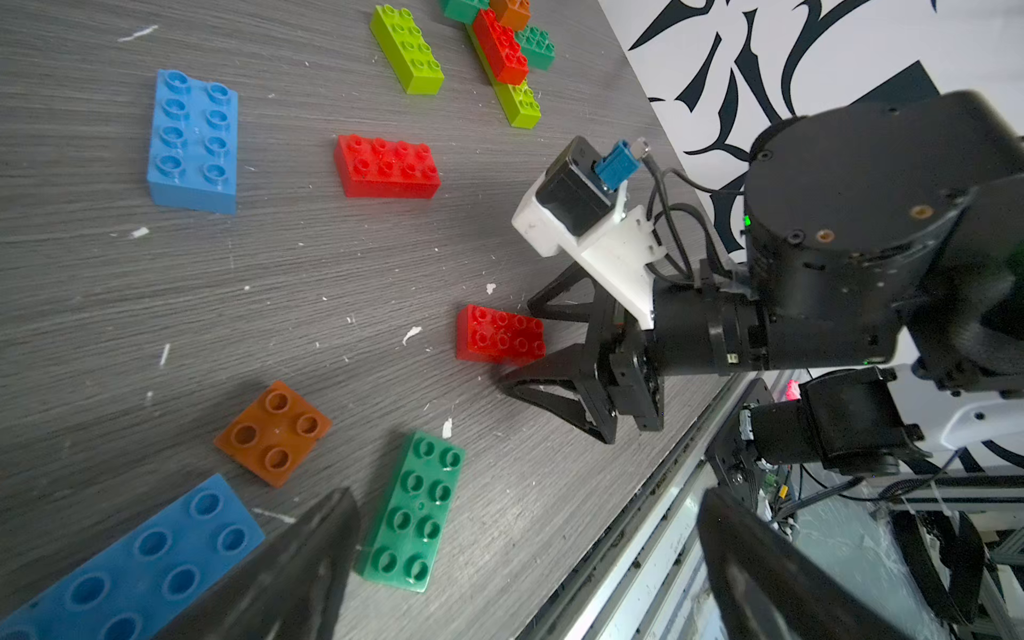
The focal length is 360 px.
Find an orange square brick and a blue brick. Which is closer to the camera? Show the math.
Orange square brick: at (272, 436), depth ≈ 15.5 cm
Blue brick: at (193, 141), depth ≈ 17.8 cm
Depths: 15.5 < 17.8
Closer: orange square brick
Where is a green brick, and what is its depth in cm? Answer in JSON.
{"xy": [400, 548], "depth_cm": 16.8}
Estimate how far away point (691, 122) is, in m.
0.695
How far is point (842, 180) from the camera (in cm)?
11.9
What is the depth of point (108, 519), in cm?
13.3
